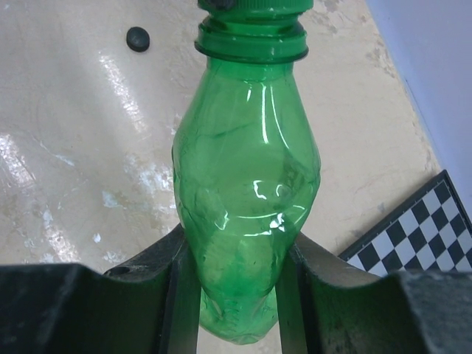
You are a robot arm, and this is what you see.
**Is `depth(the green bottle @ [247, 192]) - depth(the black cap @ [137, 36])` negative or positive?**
negative

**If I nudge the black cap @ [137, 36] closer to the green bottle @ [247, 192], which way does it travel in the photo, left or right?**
right

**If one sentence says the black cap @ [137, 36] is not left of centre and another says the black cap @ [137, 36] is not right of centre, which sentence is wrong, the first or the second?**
the first

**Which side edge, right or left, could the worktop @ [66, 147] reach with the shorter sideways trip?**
left

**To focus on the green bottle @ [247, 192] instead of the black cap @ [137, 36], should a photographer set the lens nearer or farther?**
nearer

